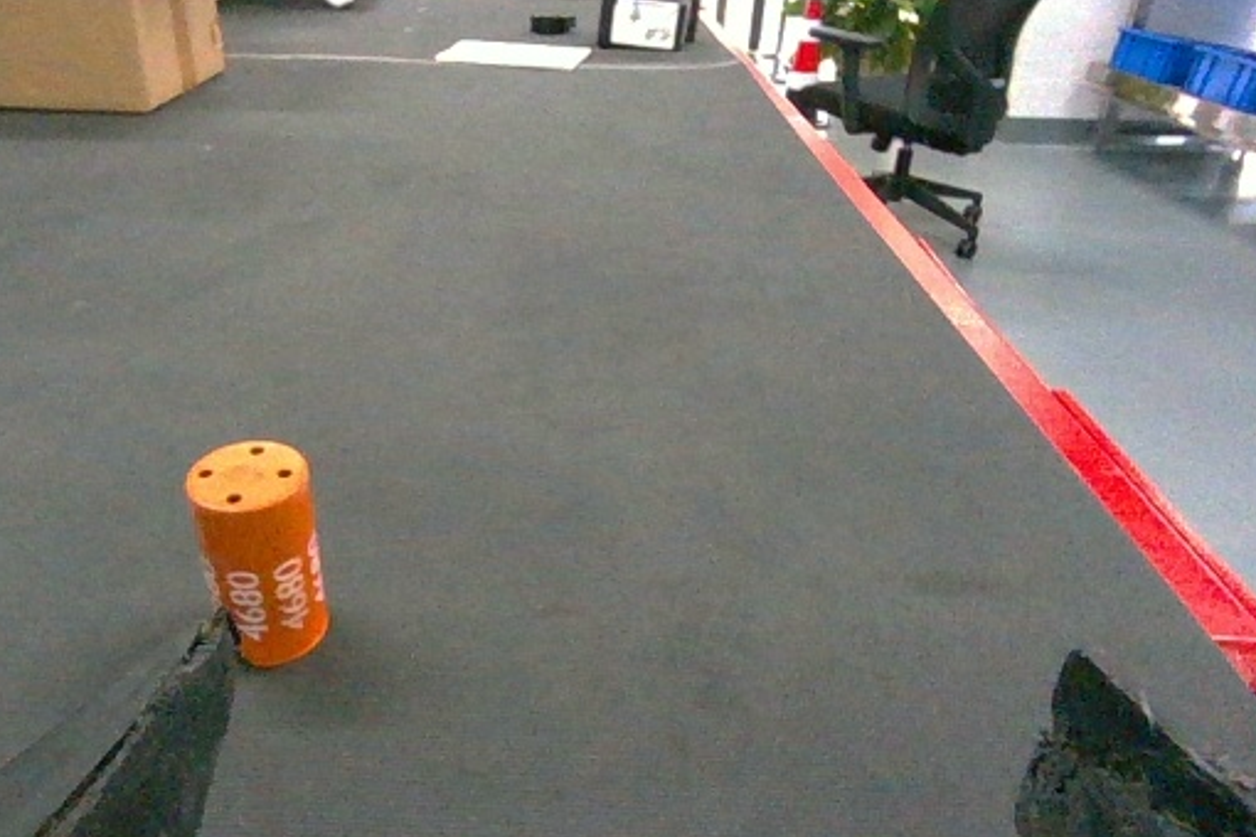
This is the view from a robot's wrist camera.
> in camera coordinates (x right, y down, z forward), what is the position of the red strip? use m.
(0.327, 0.094, 0.439)
